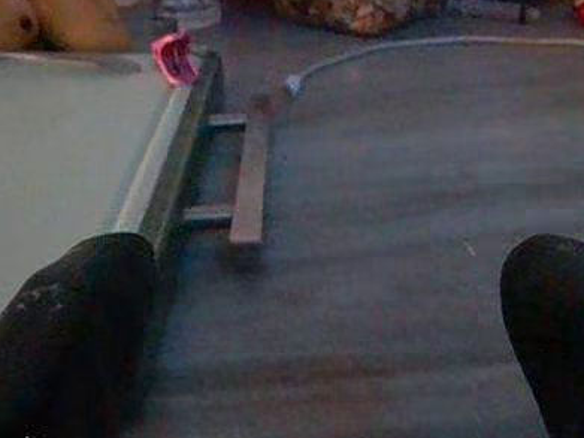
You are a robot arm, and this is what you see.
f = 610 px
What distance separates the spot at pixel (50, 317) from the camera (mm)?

69mm

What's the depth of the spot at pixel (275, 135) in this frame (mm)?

314mm

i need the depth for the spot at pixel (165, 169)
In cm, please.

25.1cm

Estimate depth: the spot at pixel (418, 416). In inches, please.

6.3in

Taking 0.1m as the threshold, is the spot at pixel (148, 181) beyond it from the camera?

yes

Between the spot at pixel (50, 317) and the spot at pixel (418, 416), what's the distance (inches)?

4.6in

